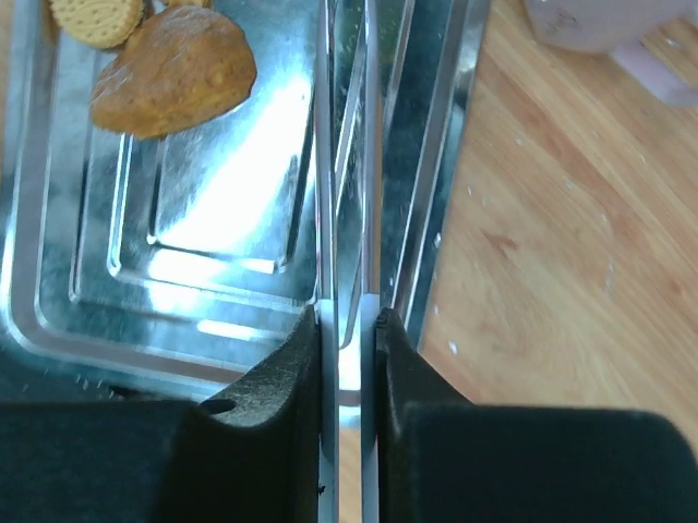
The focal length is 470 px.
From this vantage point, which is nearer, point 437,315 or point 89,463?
point 89,463

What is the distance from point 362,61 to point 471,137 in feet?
0.251

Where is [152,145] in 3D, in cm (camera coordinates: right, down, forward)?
(-11.6, -6.9, 28.3)

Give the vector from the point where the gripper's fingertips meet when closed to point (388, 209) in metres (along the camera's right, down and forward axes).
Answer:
(0.021, -0.049, 0.129)

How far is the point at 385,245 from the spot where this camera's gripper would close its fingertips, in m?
0.137

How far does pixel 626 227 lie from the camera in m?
0.271

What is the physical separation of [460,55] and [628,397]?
9.15 inches

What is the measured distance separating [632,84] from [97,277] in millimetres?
340

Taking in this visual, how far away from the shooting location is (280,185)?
282mm

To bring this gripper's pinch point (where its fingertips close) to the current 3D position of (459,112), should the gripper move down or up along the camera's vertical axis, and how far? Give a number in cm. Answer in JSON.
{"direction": "up", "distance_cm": 10.2}

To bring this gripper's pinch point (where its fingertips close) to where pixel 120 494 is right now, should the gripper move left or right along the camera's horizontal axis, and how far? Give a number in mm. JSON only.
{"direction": "left", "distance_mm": 18}

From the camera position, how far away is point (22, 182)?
285 mm

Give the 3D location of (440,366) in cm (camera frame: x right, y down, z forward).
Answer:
(5.7, 6.6, 29.1)

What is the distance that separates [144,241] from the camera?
0.292 metres

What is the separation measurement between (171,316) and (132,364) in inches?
1.51

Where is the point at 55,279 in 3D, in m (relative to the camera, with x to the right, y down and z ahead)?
(-0.181, 0.011, 0.299)

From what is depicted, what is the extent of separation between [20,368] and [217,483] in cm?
32.9

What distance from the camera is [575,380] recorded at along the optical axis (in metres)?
0.286

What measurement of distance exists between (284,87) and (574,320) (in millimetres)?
224

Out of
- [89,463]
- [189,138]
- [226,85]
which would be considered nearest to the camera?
[89,463]

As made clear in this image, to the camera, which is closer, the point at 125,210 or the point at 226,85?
the point at 226,85

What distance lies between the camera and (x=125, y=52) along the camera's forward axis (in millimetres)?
267

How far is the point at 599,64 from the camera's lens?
260mm

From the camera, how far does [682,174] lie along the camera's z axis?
0.869ft

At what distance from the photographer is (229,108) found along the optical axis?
0.275 metres

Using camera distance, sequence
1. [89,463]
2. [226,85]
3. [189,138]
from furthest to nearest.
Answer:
[189,138]
[226,85]
[89,463]

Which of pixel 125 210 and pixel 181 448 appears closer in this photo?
pixel 181 448
